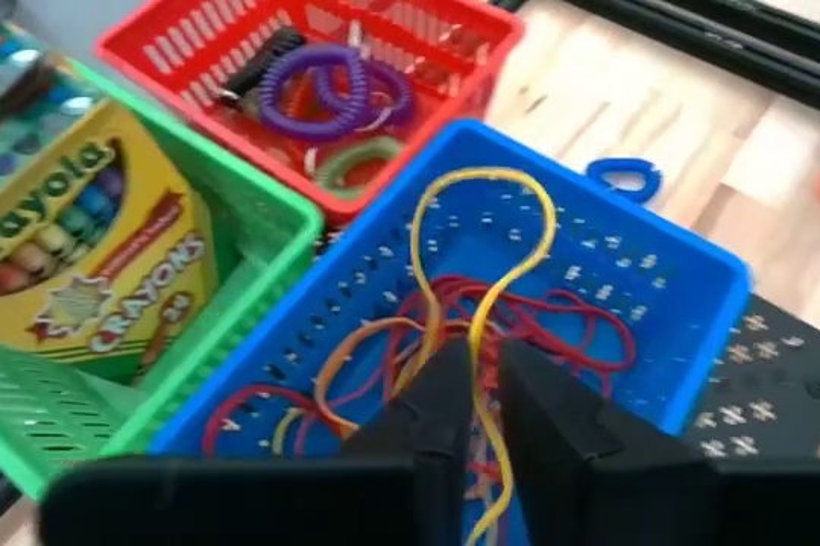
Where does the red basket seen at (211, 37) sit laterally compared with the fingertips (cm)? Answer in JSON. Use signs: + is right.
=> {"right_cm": -12.4}
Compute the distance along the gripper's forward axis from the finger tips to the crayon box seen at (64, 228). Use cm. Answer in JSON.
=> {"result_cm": 4.2}
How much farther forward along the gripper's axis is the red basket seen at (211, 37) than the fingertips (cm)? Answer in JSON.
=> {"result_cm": 17.1}
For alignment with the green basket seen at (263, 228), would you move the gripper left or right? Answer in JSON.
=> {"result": "left"}
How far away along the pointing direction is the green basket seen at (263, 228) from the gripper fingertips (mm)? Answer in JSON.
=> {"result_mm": 95}
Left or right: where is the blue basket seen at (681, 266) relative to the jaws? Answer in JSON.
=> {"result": "right"}
